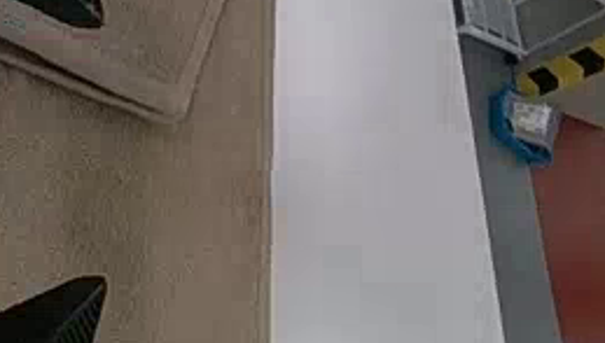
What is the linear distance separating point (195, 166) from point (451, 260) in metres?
0.235

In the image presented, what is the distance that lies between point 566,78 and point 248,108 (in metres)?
2.072

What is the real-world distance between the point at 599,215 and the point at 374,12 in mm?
2329

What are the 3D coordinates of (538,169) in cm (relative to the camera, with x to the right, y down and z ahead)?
(99.7, -1.1, 213.5)

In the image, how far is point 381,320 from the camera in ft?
1.180

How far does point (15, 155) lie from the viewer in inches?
9.41

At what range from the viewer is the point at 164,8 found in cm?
30.9

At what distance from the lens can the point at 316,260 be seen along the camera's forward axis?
34.0cm

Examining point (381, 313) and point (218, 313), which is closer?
point (218, 313)

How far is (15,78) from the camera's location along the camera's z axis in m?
0.250

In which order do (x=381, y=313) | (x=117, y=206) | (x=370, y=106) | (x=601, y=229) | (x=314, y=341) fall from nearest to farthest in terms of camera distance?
(x=117, y=206)
(x=314, y=341)
(x=381, y=313)
(x=370, y=106)
(x=601, y=229)

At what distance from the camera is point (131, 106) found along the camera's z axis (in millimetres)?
276

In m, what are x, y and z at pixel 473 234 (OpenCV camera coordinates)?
(0.148, 0.054, 0.442)

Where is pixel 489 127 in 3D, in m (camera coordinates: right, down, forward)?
(0.734, -0.175, 1.981)

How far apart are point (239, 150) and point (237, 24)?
0.091m

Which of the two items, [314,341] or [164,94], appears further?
[314,341]

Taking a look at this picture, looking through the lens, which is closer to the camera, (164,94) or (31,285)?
(31,285)

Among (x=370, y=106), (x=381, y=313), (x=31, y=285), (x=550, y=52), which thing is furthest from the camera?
(x=550, y=52)

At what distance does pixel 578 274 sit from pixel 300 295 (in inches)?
83.65

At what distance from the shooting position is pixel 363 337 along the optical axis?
34.6 cm

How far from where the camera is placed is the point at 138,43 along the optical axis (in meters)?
0.291

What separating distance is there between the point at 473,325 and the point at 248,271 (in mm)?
215

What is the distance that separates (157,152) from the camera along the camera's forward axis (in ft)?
0.932
